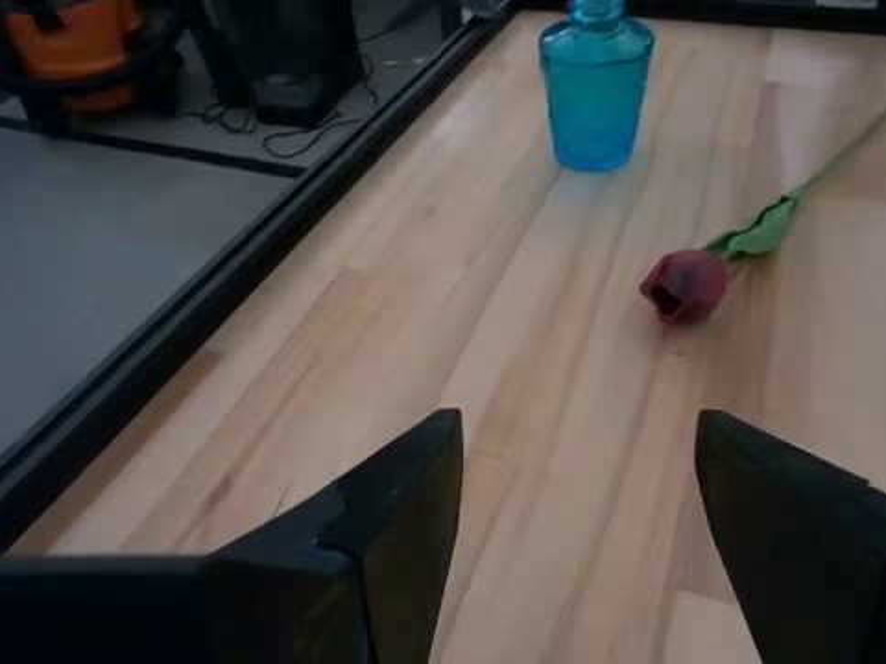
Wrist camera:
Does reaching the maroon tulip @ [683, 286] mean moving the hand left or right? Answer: Should be right.
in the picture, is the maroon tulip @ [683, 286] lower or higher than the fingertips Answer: In the picture, the maroon tulip @ [683, 286] appears higher than the fingertips.
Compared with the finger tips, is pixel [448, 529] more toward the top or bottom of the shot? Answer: Pixel [448, 529] is nearer the bottom of the shot than the finger tips.
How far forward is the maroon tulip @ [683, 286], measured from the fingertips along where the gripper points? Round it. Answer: 17 centimetres ahead.
